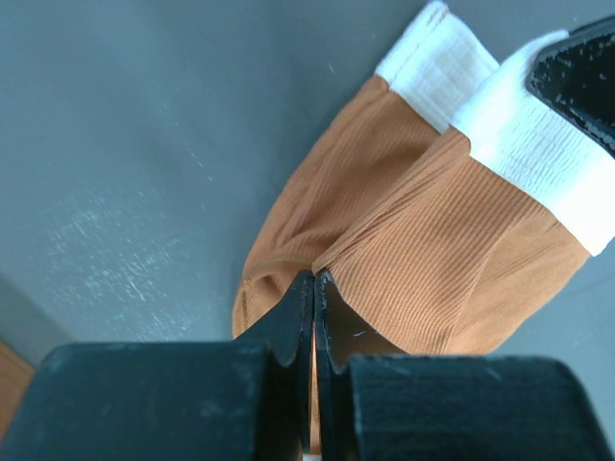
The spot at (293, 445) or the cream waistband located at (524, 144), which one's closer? Of the two, the cream waistband located at (524, 144) and the spot at (293, 445), the one nearest the camera is the spot at (293, 445).
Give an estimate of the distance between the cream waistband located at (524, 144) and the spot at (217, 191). The vector from the cream waistband located at (524, 144) to the spot at (217, 191) has a length of 123 mm.
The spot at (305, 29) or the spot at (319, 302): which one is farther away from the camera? Of the spot at (305, 29) and the spot at (319, 302), the one sitting further away is the spot at (305, 29).
